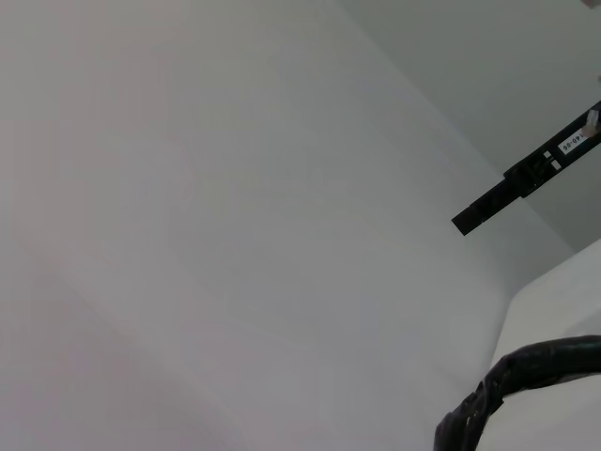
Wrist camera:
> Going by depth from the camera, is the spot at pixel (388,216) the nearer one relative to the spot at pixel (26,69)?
Nope
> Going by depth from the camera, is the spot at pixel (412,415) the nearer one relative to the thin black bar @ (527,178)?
Yep
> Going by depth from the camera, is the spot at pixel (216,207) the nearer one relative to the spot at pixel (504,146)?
Yep
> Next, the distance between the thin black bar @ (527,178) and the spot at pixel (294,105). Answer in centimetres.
30.3 cm
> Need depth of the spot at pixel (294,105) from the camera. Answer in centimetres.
72.7 cm
